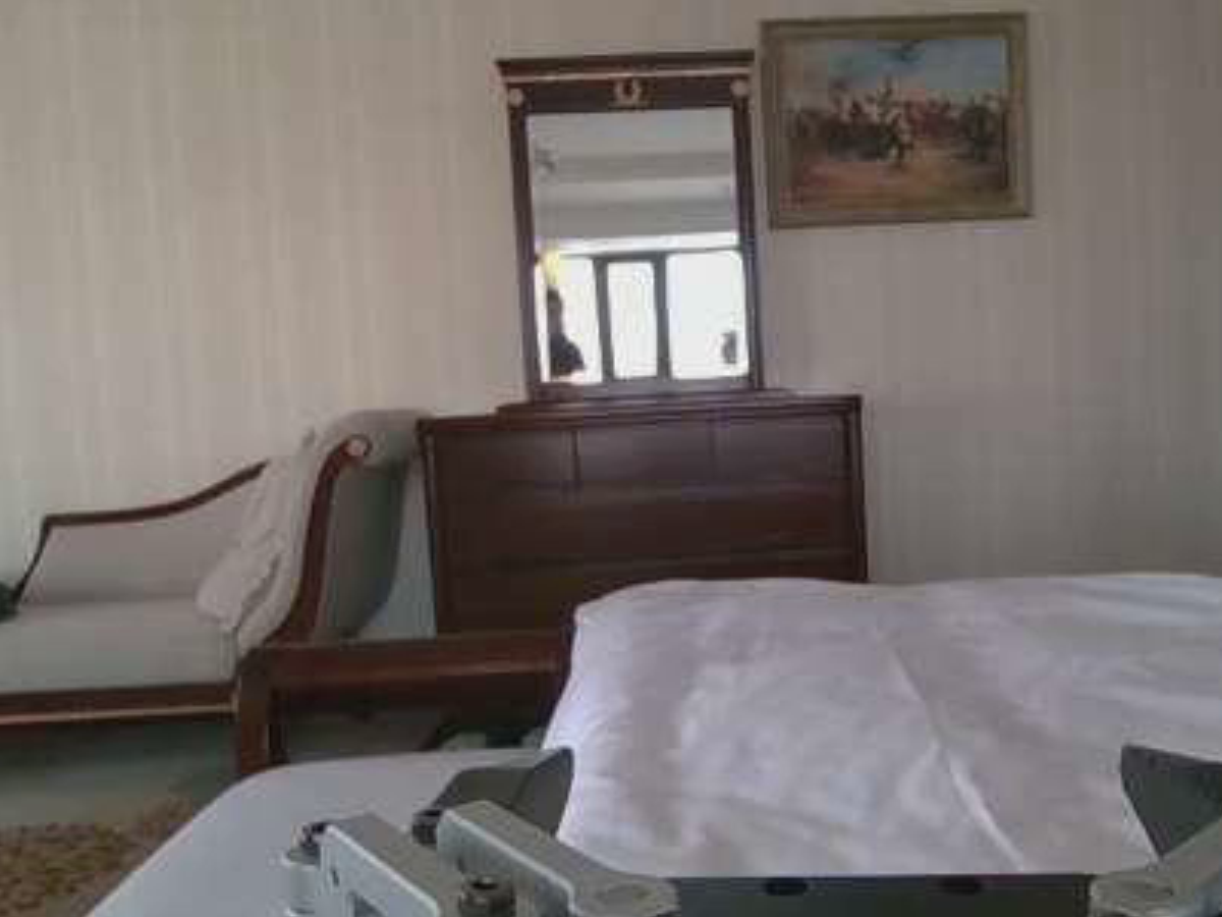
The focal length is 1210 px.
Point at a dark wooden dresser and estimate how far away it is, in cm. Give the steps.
Position in the image: (557, 502)
Edges: (433, 524), (859, 488)
Size in pixels = sqrt((859 - 433)^2 + (524 - 488)^2) = 428 px
True size ≈ 112.6 cm
Depth = focal length * true size / size in pixels = 1210 * 112.6 / 428 = 318.3 cm
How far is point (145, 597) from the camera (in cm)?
337.5
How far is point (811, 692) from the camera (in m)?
1.13
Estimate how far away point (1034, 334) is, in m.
3.72
